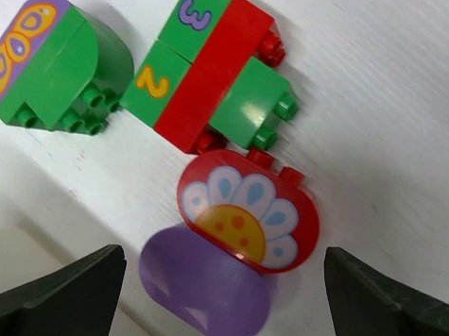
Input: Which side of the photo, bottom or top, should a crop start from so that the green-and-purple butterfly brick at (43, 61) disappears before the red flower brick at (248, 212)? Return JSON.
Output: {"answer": "top"}
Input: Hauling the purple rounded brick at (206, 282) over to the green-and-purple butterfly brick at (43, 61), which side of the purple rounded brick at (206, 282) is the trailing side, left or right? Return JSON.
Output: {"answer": "right"}
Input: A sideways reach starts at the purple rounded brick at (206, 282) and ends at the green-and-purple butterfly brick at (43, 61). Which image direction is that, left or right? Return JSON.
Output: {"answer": "left"}
